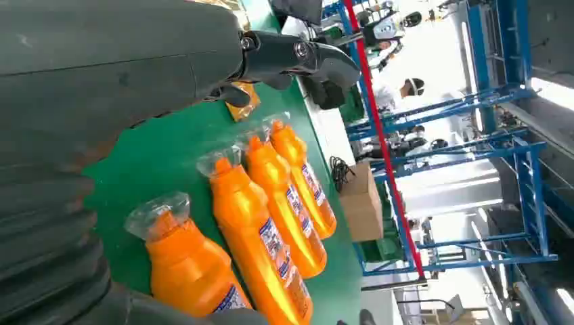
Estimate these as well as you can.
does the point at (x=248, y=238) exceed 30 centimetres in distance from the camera Yep.
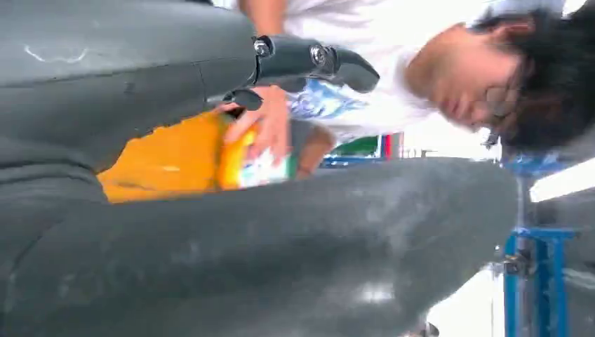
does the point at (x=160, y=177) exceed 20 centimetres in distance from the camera Yep.
